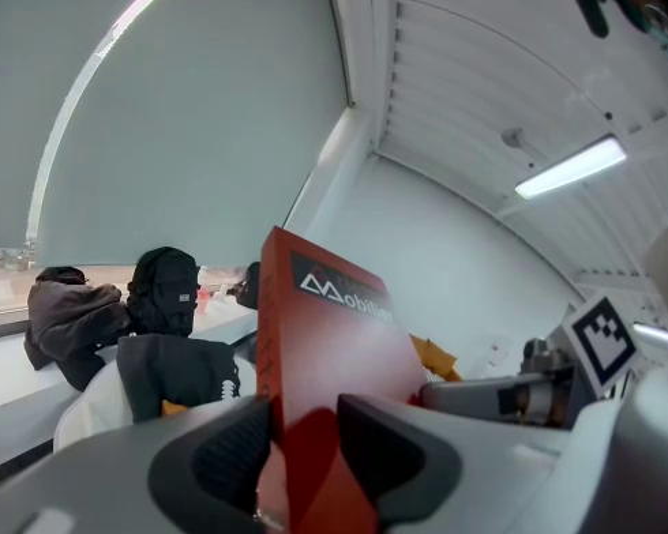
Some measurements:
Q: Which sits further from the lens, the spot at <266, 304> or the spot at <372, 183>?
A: spot at <372, 183>
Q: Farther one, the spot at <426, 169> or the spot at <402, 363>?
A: spot at <426, 169>
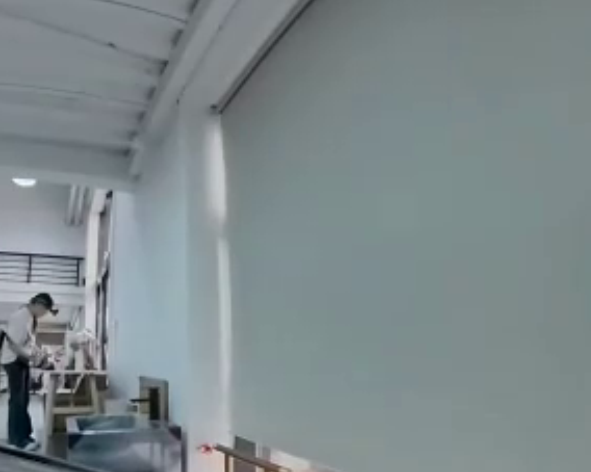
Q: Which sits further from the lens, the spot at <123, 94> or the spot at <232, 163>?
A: spot at <123, 94>
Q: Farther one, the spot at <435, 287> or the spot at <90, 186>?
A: spot at <90, 186>
